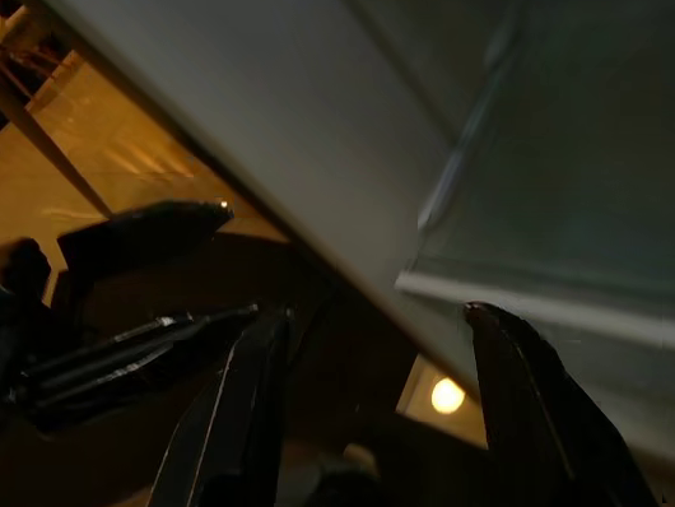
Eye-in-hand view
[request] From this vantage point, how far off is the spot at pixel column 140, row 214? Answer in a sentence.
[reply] The spot at pixel column 140, row 214 lies at roughly 25.3 cm from the camera.
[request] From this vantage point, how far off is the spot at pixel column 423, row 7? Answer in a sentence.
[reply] The spot at pixel column 423, row 7 lies at roughly 34.1 cm from the camera.
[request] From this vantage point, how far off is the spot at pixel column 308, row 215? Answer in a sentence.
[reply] The spot at pixel column 308, row 215 lies at roughly 32.0 cm from the camera.
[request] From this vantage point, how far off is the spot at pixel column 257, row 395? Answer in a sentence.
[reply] The spot at pixel column 257, row 395 lies at roughly 8.0 cm from the camera.
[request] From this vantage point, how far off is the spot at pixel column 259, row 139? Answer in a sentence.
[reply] The spot at pixel column 259, row 139 lies at roughly 28.4 cm from the camera.
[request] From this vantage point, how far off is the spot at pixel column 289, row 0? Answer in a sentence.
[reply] The spot at pixel column 289, row 0 lies at roughly 27.3 cm from the camera.
